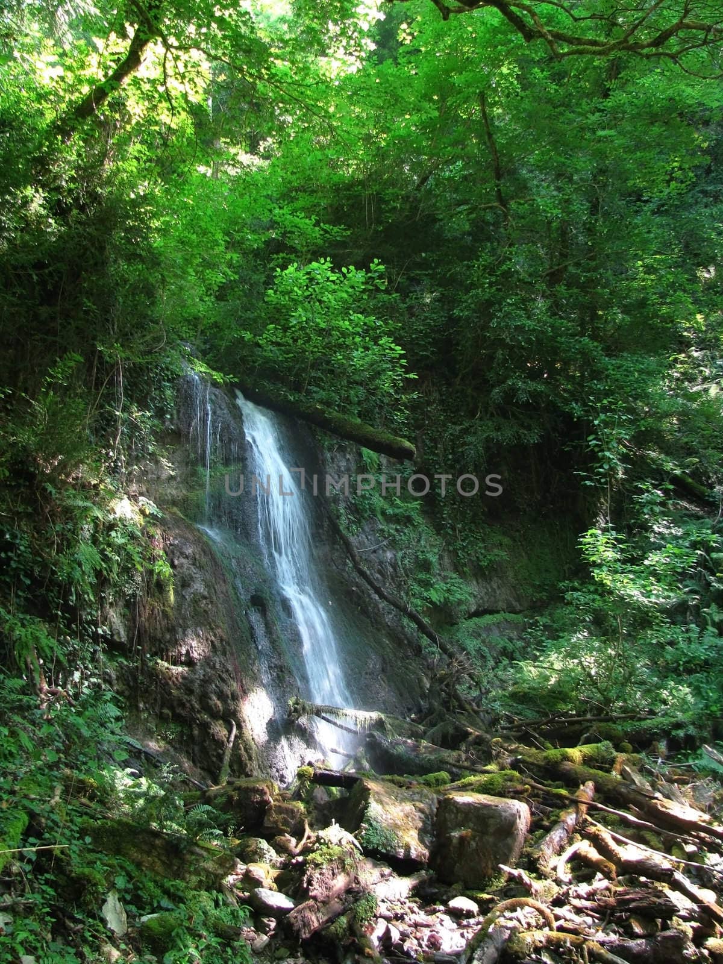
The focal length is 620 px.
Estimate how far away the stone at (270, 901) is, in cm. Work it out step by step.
Opposite edges: (249, 897), (294, 909)
Real size ≈ 27.0 cm
Size in pixels = √((294 − 249)² + (909 − 897)²) = 47 px
Distance = focal length × real size ÷ size in pixels = 620 × 27.0 ÷ 47 = 356.2 cm
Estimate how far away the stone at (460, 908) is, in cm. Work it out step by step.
Opposite edges: (446, 907), (478, 907)
Real size ≈ 20.1 cm
Size in pixels = 478 − 446 = 32 px
Distance = focal length × real size ÷ size in pixels = 620 × 20.1 ÷ 32 = 389.4 cm
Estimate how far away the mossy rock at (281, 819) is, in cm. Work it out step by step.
Opposite edges: (263, 819), (306, 819)
Real size ≈ 32.5 cm
Size in pixels = 306 − 263 = 43 px
Distance = focal length × real size ÷ size in pixels = 620 × 32.5 ÷ 43 = 468.6 cm
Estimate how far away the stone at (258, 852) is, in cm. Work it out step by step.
Opposite edges: (235, 853), (281, 859)
Real size ≈ 31.6 cm
Size in pixels = √((281 − 235)² + (859 − 853)²) = 46 px
Distance = focal length × real size ÷ size in pixels = 620 × 31.6 ÷ 46 = 425.9 cm
